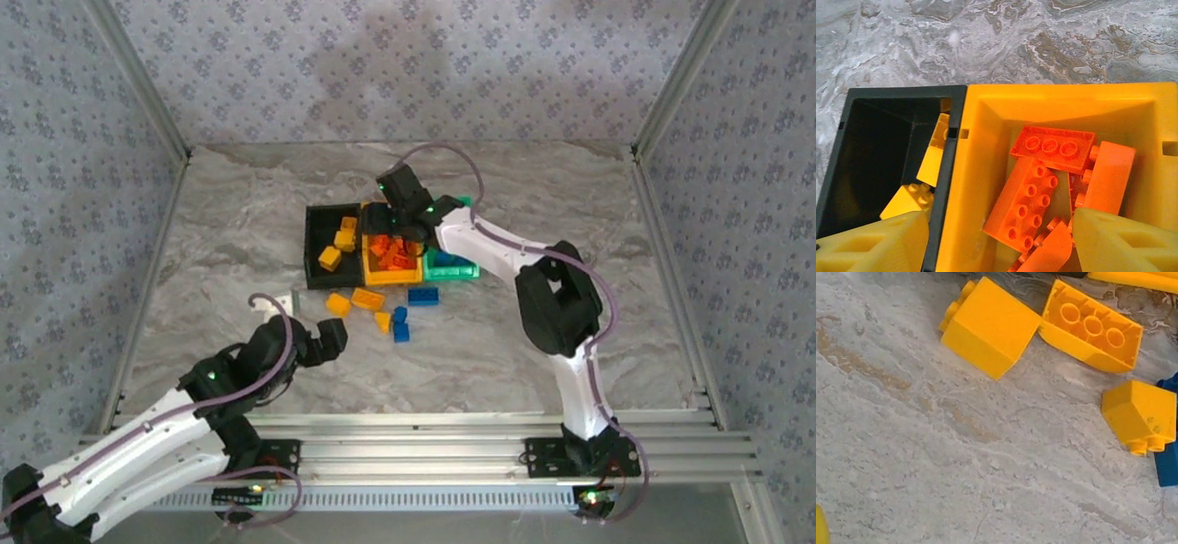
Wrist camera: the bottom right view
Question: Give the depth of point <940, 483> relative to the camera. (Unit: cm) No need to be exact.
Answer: about 21cm

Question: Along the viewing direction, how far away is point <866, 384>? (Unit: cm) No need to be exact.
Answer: about 21cm

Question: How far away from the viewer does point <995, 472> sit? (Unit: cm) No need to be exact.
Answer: about 22cm

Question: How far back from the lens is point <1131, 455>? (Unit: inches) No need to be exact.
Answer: about 10in

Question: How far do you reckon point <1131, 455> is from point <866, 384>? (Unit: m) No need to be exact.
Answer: about 0.16m

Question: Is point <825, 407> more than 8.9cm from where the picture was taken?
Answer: yes

